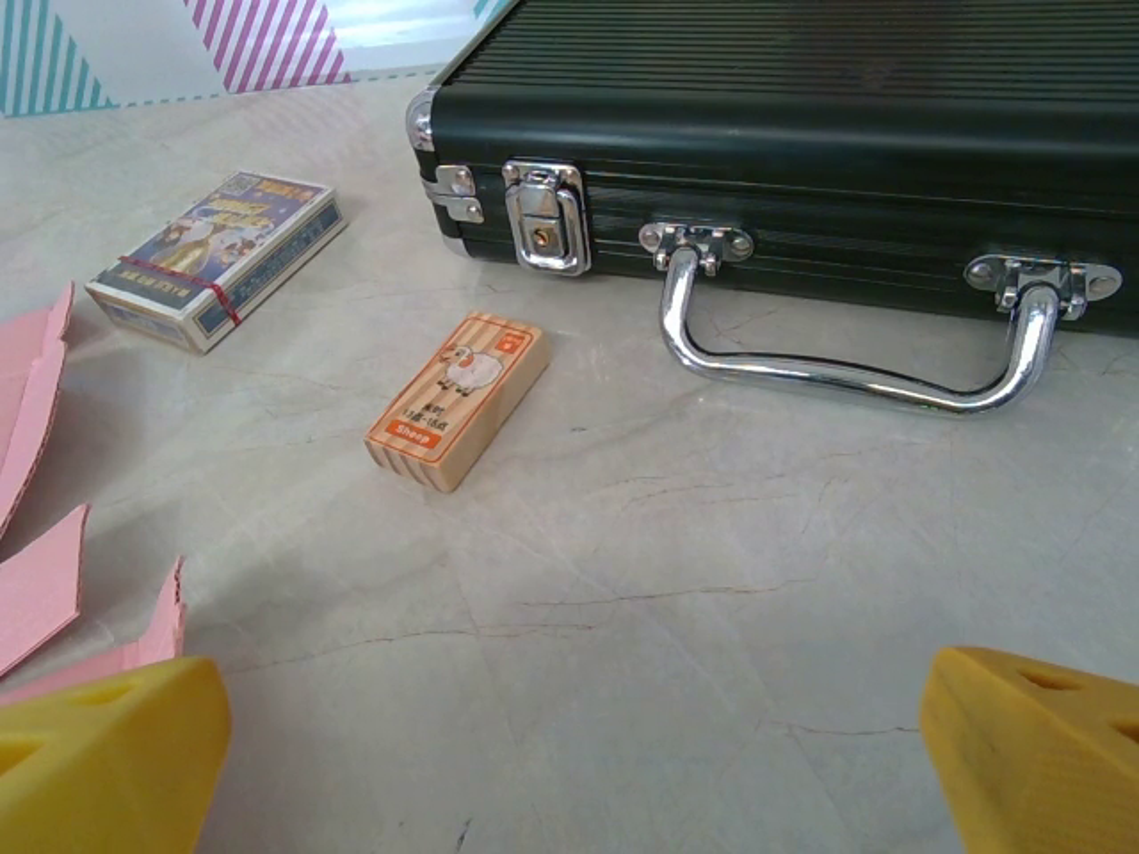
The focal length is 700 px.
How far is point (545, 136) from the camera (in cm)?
21.3
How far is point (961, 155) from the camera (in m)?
0.174
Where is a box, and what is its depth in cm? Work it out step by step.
Location: (196, 280)
Endpoints: (133, 328), (315, 185)
Apparent size = sqrt((315 - 133)^2 + (328 - 185)^2) = 231 px
Real size: about 9.3 cm
Depth = focal length * real size / apparent size = 700 * 9.3 / 231 = 28.2 cm
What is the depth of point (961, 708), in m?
0.085
